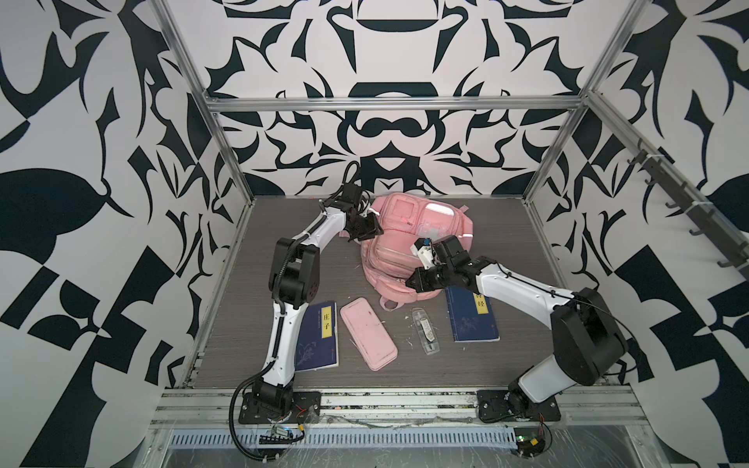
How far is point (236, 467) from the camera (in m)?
0.684
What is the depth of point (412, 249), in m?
0.850
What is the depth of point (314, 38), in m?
0.821
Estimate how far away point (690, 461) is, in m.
0.638
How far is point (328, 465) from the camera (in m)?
0.679
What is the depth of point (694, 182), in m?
0.628
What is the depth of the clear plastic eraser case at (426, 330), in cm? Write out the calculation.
Edges: (418, 307), (434, 353)
Real size ≈ 13.8 cm
Apparent size = √((434 - 418)² + (353 - 307)²) = 49 px
Focal length ≈ 300 px
Distance = focal length · real size / apparent size = 300 · 13.8 / 49 = 84.5 cm
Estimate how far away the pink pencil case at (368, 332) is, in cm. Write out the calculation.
Edges: (350, 301), (387, 364)
Real size ≈ 20.7 cm
Apparent size = √((387 - 350)² + (364 - 301)²) = 73 px
Distance = focal length · real size / apparent size = 300 · 20.7 / 73 = 85.1 cm
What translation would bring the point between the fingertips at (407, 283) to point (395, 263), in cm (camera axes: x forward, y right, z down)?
8.4, -2.8, -4.8
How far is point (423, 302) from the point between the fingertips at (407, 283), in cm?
10.1
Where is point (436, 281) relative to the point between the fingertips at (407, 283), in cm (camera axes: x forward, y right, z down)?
-11.0, 6.5, -2.5
